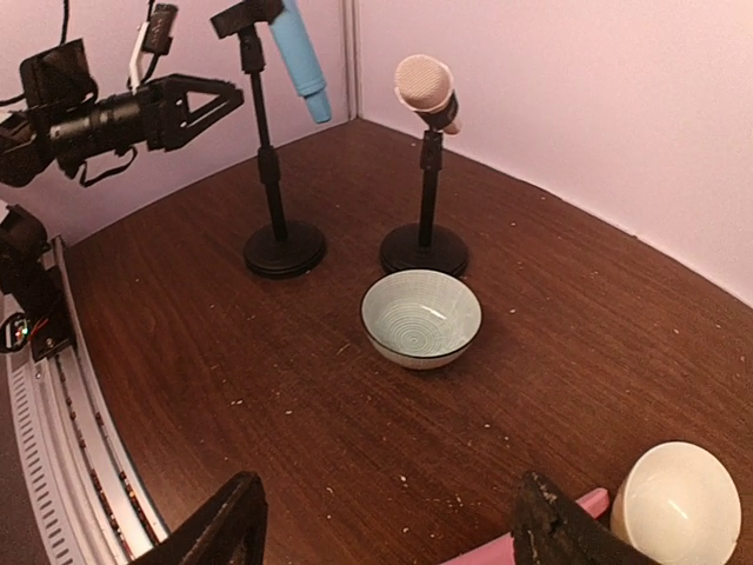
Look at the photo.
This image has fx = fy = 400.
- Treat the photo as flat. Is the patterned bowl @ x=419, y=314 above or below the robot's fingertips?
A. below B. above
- B
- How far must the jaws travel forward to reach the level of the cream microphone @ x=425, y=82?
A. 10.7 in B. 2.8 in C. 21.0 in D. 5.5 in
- A
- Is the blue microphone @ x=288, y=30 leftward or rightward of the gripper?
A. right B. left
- B
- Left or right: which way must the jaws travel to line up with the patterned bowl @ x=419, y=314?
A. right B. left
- A
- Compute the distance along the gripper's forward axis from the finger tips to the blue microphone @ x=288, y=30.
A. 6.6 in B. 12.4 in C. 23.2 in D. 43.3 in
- B
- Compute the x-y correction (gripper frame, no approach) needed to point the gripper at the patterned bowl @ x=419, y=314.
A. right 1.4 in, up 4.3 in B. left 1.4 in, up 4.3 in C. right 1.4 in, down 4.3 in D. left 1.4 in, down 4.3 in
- C
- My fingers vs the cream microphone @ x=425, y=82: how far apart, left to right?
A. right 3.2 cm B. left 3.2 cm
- A
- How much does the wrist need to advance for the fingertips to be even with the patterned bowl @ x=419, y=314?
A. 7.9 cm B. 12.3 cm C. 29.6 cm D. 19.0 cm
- C
